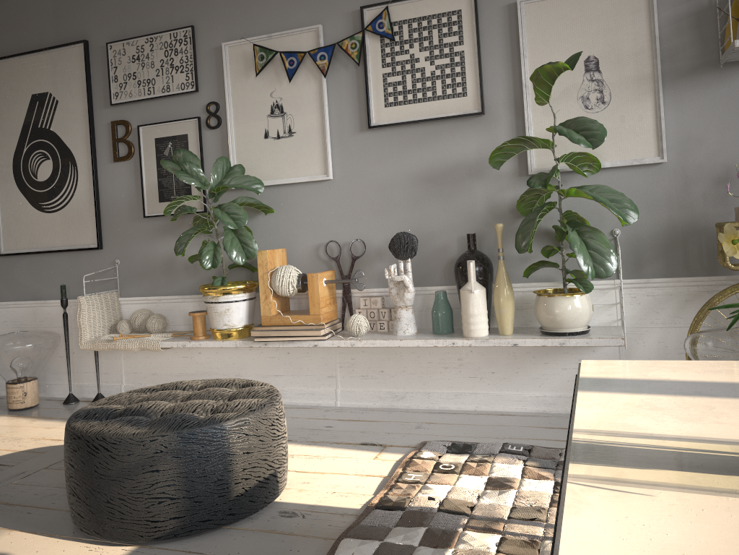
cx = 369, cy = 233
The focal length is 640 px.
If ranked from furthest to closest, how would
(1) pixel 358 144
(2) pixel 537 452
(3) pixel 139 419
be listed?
(1) pixel 358 144, (2) pixel 537 452, (3) pixel 139 419

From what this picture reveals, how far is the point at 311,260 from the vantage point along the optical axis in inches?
131

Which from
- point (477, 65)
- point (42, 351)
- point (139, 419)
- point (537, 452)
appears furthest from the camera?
point (42, 351)

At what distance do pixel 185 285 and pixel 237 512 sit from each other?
1.85m

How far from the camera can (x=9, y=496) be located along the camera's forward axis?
2.35 metres

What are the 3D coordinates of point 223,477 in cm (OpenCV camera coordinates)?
(-44, 73, 193)

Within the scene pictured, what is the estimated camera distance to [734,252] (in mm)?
974

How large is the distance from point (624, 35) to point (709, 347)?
1.37 m

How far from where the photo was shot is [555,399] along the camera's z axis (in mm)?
2919

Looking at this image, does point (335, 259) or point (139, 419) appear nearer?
point (139, 419)

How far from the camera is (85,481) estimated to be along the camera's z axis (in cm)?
191

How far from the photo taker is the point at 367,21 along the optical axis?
3.17 metres

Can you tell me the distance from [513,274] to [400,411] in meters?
0.86

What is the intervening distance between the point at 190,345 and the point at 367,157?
131cm

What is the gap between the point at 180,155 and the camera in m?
3.12

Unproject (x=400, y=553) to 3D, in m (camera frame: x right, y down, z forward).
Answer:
(0.08, 0.85, 1.69)

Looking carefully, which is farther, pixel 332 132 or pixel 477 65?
pixel 332 132

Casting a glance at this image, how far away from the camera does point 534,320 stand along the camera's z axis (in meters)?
2.95

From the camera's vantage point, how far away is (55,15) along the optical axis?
3.87 m

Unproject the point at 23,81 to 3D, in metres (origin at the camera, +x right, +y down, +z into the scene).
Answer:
(-2.13, -0.94, 3.93)

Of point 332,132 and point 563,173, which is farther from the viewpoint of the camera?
point 332,132

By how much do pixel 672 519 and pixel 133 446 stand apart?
1.54 m

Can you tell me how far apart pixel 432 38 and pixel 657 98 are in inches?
41.3
